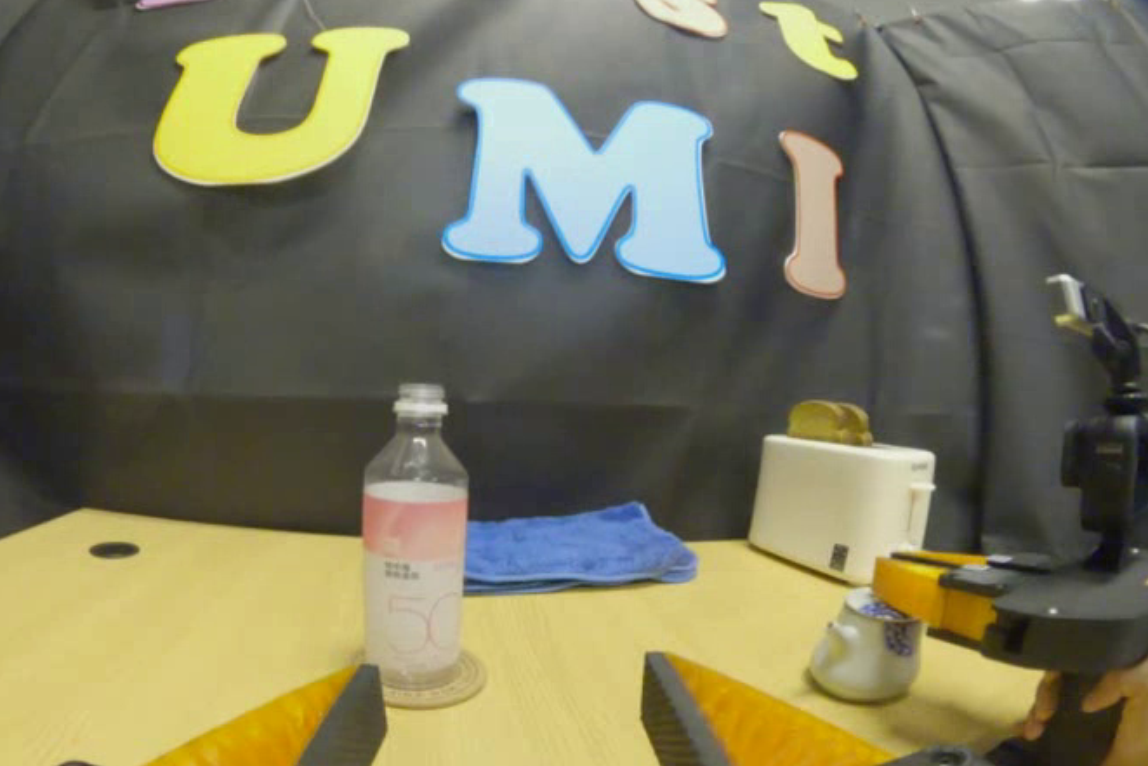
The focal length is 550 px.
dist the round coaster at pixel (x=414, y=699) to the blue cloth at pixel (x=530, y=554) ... 28.1cm
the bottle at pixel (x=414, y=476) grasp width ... 5.9cm
